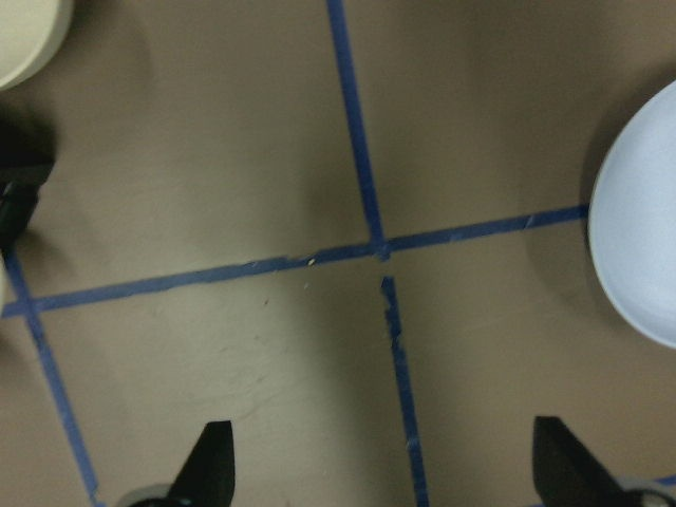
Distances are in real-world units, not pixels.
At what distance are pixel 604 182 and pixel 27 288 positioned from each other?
0.392m

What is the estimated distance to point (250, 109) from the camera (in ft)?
1.016

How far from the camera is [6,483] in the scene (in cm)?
36.9

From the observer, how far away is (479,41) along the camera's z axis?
12.18 inches

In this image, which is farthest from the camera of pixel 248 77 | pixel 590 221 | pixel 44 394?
pixel 44 394

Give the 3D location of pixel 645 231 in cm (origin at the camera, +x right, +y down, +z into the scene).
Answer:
(21.1, -1.4, 34.7)

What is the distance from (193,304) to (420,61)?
8.67 inches

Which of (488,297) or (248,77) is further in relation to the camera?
(488,297)

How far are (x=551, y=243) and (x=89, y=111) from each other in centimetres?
31.7

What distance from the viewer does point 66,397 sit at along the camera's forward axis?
1.161ft

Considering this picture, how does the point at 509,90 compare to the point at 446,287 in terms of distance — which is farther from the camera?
the point at 446,287

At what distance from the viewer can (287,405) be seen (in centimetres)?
36.8

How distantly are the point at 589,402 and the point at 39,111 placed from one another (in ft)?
1.437

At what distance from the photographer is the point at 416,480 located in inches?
15.48

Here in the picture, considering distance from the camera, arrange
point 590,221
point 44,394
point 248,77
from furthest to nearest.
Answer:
point 44,394, point 590,221, point 248,77

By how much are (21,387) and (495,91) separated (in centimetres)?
38.4

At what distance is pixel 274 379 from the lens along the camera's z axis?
36.2 centimetres

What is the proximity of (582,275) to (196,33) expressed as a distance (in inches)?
12.04

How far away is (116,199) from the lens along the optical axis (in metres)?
0.319

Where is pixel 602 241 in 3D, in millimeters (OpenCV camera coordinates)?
(175, -8, 337)

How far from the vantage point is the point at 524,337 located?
0.367 m

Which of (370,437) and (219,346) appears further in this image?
(370,437)

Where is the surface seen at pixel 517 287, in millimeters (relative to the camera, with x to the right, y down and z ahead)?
(123, 26, 356)
